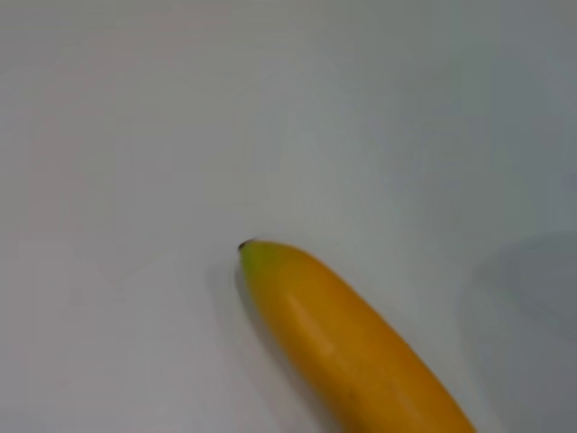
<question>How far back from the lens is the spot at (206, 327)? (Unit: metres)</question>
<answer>0.214 metres.</answer>
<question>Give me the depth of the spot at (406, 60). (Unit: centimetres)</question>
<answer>I'd estimate 35.0 centimetres.</answer>
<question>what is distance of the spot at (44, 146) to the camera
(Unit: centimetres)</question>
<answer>Somewhere near 25.8 centimetres.</answer>
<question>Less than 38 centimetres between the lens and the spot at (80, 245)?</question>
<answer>Yes</answer>
